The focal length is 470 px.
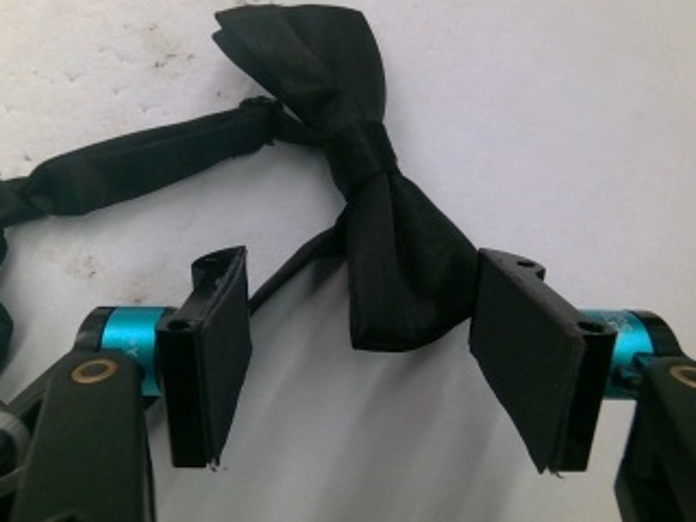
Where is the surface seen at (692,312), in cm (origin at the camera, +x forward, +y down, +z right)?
(13.0, 1.4, 9.1)

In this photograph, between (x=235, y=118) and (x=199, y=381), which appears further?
(x=235, y=118)

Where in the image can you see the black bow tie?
(366, 185)

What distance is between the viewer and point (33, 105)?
5.33 inches

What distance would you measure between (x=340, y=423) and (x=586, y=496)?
61 mm

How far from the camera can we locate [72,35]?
0.143 m

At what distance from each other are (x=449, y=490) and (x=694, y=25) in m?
0.160

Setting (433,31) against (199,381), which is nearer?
(199,381)

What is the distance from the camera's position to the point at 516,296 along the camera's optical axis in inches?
3.26

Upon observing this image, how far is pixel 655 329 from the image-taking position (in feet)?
0.260

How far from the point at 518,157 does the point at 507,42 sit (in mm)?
40

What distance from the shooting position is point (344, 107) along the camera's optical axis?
106 mm

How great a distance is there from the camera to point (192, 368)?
68mm

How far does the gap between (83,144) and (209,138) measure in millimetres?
40

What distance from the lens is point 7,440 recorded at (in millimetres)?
60

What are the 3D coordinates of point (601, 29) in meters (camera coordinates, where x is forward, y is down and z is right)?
(0.153, -0.073, 0.079)

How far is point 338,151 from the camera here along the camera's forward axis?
10.9 centimetres

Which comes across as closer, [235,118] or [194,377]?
[194,377]
